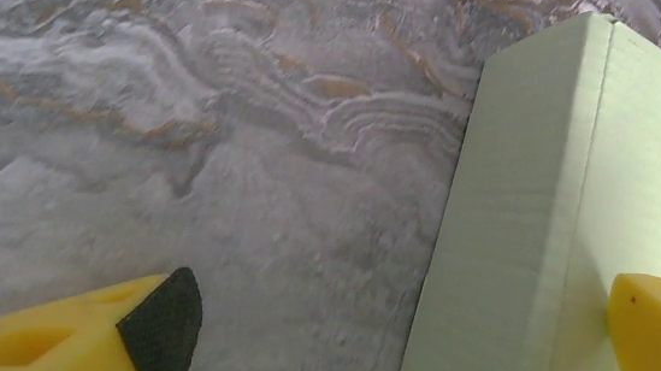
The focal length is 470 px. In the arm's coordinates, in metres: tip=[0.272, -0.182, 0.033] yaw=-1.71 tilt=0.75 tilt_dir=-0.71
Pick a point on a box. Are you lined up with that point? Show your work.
Box: at (625, 196)
Going straight down, the gripper lands at: (355, 284)
Gap right in the picture ≈ 0.043 m
Gap up in the picture ≈ 0.020 m
Picture right, in the arm's axes = (cos(yaw), sin(yaw)) = (cos(-1.71), sin(-1.71)) = (-0.139, -0.990)
Picture up, in the arm's axes = (-sin(yaw), cos(yaw)) = (0.990, -0.139)
Move = gap right · picture right + gap up · picture up = 0.043 · (-0.139, -0.990) + 0.020 · (0.990, -0.139) = (0.014, -0.045) m
New position = tip + move = (0.272, -0.182) + (0.014, -0.045) = (0.286, -0.227) m
Distance to move = √(0.014² + (-0.045)²) = 0.047 m
Lined up (within 0.02 m)? 0.047 ≥ 0.02, so no
